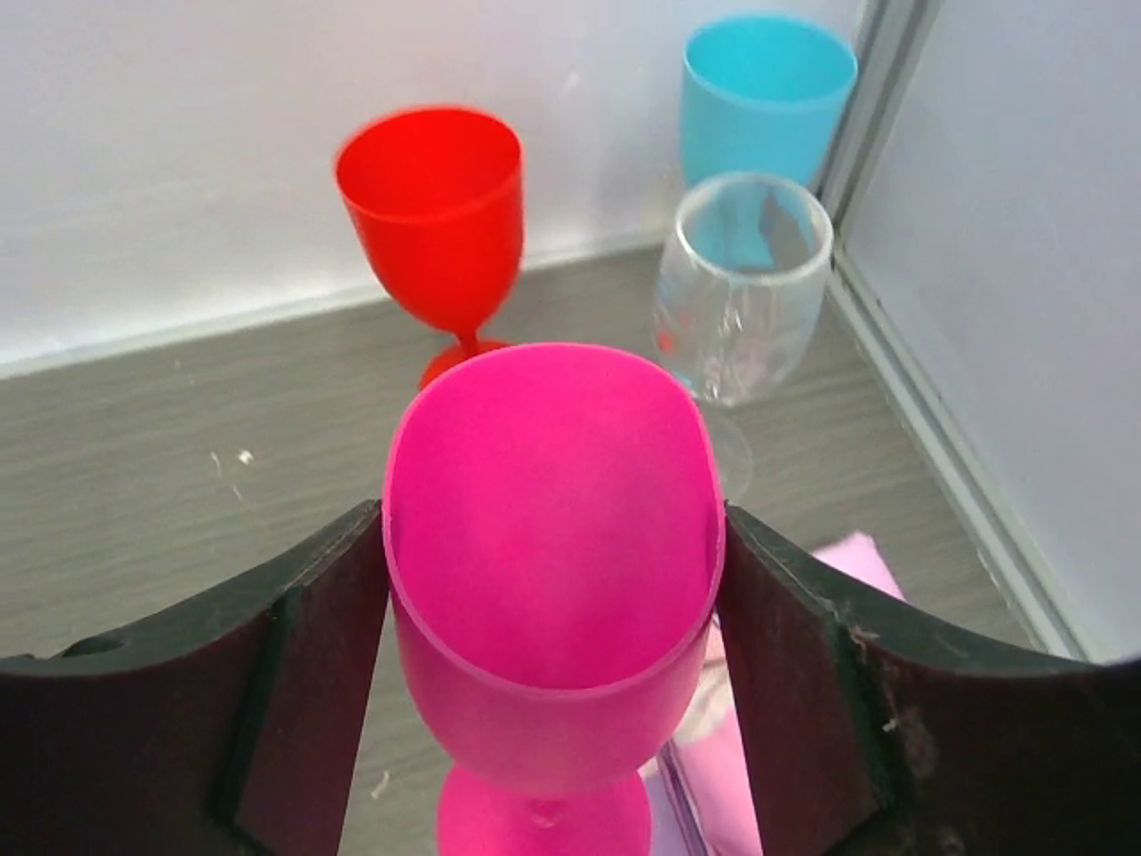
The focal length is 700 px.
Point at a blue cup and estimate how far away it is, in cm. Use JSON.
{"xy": [771, 79], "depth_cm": 36.7}
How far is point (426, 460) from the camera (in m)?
0.16
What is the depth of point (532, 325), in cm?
47.3
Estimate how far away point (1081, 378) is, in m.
0.36
